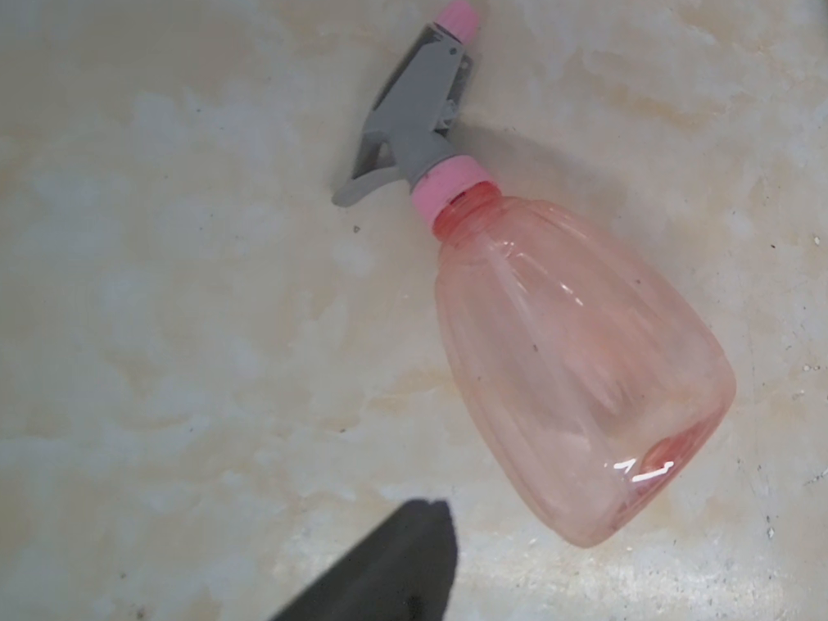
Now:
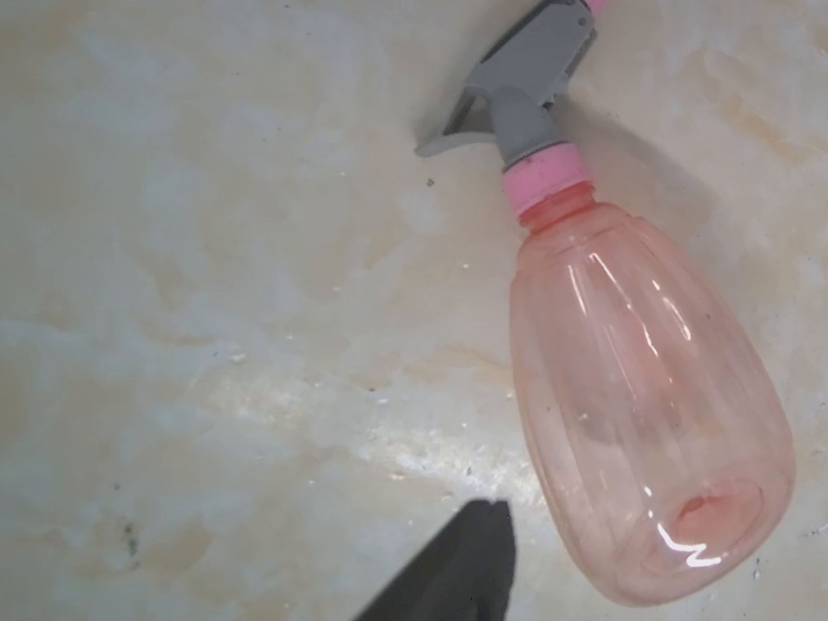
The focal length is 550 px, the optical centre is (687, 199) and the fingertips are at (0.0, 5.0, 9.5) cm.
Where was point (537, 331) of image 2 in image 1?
[470, 330]
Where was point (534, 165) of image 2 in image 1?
[433, 178]
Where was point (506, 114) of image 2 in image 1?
[402, 145]
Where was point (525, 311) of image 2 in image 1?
[453, 314]
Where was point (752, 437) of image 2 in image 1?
[708, 382]
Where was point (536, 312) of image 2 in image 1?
[465, 312]
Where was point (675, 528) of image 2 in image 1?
[640, 472]
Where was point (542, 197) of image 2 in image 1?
[446, 204]
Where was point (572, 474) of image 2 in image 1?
[533, 458]
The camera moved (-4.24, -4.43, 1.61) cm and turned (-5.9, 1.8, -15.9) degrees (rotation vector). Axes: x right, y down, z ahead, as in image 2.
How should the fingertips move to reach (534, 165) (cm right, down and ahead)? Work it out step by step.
In image 1: (433, 178)
Lens distortion: small
Without the rotation = (433, 178) rotated by (5.9, -1.8, 15.9) degrees = (432, 47)
Disparity in y = 47 - 165 = -118 px
Pixels from centre = 47 - 199 = -152 px
Depth = (focal length * move down - pixels from centre * move ahead) / disparity = (550 * (-4.43) - (-152) * 1.61) / (-118) = (-2436.5 - (-244.72)) / (-118) = -2191.78 / (-118) = 18.6 cm
Right of the camera = (x - centre x) * depth / focal length = (534 - 687) * 18.6 / 550 = -5.2 cm
Down from the camera = (y - centre y) * depth / focal length = (165 - 199) * 18.6 / 550 = -1.1 cm
From the fingertips = (right, down, depth) - fingertips = (-5.2, -1.1, 18.6) - (0.0, 5.0, 9.5) = (-5.2, -6.1, 9.1) cm
Would closing now pinch that exact spot? no
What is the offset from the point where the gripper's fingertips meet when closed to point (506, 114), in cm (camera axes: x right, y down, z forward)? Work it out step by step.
In image 1: (402, 145)
Lens distortion: small
Without the rotation = (402, 145) rotated by (5.9, -1.8, 15.9) degrees = (408, 4)
Disparity in y = 4 - 114 = -110 px
Pixels from centre = 4 - 199 = -195 px
Depth = (focal length * move down - pixels from centre * move ahead) / disparity = (550 * (-4.43) - (-195) * 1.61) / (-110) = (-2436.5 - (-313.95)) / (-110) = -2122.55 / (-110) = 19.3 cm
Right of the camera ≈ -6.4 cm
Down from the camera ≈ -2.8 cm
From the fingertips = (right, down, depth) - fingertips = (-6.4, -2.8, 19.3) - (0.0, 5.0, 9.5) = (-6.4, -7.8, 9.8) cm
Would closing now pinch that exact spot? no
